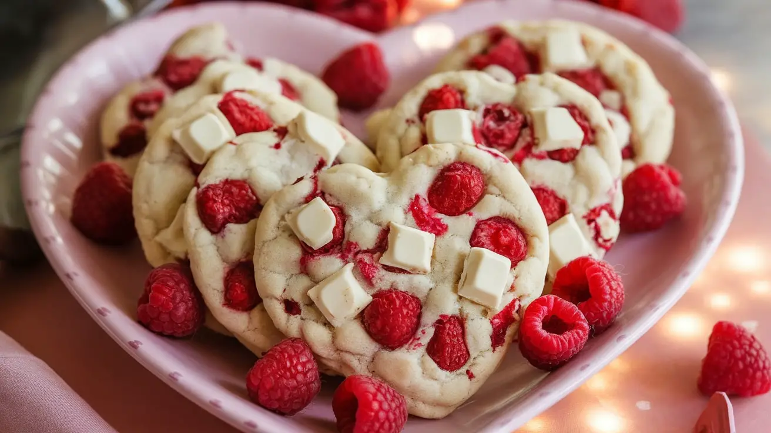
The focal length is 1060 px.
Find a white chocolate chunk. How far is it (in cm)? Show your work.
Pixel: (340, 296)
Opposite edges: (319, 309), (359, 284)
Size in pixels = √((359 - 319)² + (309 - 284)²) = 47 px
Physical size ≈ 1.3 cm
Depth = focal length · physical size / size in pixels = 1060 · 1.3 / 47 = 29.3 cm
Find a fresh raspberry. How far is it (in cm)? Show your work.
Pixel: (104, 205)
Opposite edges: (101, 162), (107, 244)
Size in pixels = √((107 - 101)² + (244 - 162)²) = 82 px
Physical size ≈ 2.6 cm
Depth = focal length · physical size / size in pixels = 1060 · 2.6 / 82 = 33.6 cm
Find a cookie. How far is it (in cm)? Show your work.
Pixel: (405, 269)
Opposite edges: (257, 273), (546, 266)
Size in pixels = √((546 - 257)² + (273 - 266)²) = 289 px
Physical size ≈ 8.1 cm
Depth = focal length · physical size / size in pixels = 1060 · 8.1 / 289 = 29.7 cm
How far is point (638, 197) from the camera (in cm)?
34.6
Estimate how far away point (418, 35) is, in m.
0.41
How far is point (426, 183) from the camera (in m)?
0.30
